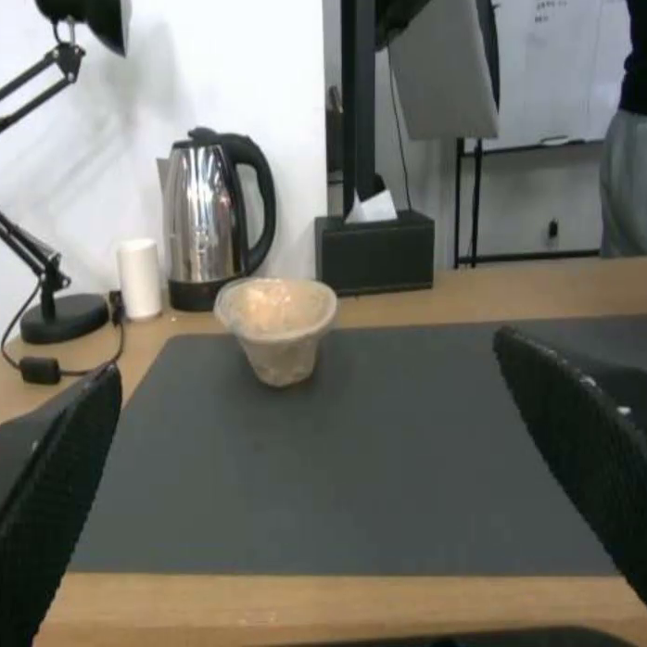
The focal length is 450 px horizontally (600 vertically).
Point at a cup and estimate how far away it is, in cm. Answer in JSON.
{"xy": [136, 254], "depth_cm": 73.6}
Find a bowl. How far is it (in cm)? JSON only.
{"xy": [278, 319], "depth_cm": 61.3}
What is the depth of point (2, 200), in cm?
92.1
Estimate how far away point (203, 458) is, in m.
0.407
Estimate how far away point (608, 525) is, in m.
0.088
